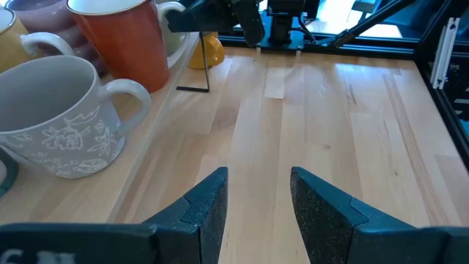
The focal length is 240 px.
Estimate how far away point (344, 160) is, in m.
0.443
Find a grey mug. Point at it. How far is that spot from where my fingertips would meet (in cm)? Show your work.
Where the fingertips would meet: at (258, 176), depth ≈ 11.0 cm
Grey mug: at (59, 116), depth ≈ 19.4 cm
Ahead = object depth - fingertip depth = 19.4 - 11.0 = 8.4 cm
Right of the fingertips ≈ -15.6 cm
Down from the fingertips ≈ -3.4 cm
Straight-line distance = sqrt(ahead^2 + right^2 + down^2) = sqrt(8.4^2 + (-15.6)^2 + (-3.4)^2) = 18.0 cm
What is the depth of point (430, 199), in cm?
39.5
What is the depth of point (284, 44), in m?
0.639
